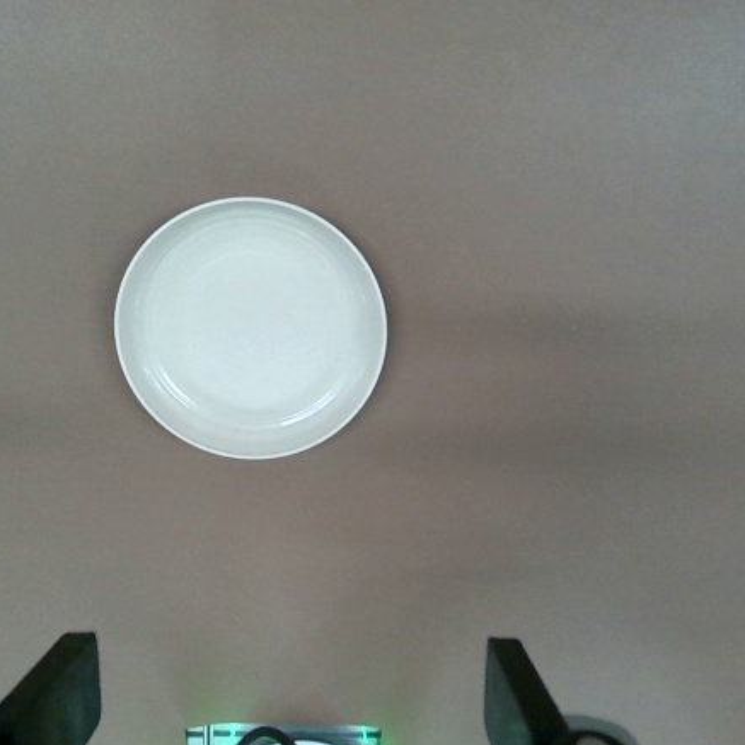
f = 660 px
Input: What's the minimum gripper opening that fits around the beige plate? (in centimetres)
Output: 19.9
